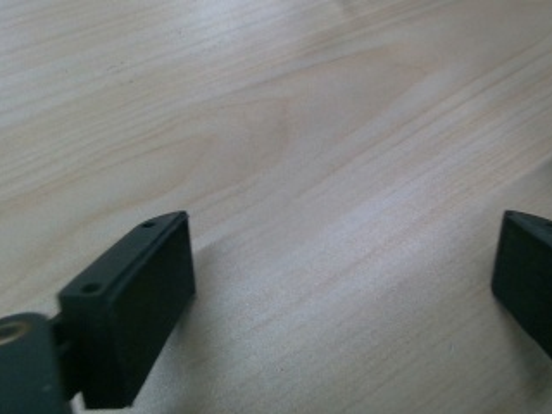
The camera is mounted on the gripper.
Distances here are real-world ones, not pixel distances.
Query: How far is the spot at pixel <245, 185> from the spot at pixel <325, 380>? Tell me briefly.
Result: Roughly 6.0 cm.
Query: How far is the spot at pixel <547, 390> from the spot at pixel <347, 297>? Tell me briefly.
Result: Roughly 5.3 cm.
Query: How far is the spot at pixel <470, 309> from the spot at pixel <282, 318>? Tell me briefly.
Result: Roughly 5.0 cm.
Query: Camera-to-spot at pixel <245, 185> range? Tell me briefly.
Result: Roughly 11.9 cm from the viewpoint.
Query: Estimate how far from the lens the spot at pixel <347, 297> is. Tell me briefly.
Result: About 10.0 cm from the camera.
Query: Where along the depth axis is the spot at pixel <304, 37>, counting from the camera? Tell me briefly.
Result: Somewhere near 14.8 cm.
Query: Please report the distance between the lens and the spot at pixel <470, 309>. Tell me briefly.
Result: Around 9.6 cm.
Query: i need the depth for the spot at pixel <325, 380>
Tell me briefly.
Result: I'd estimate 9.1 cm.
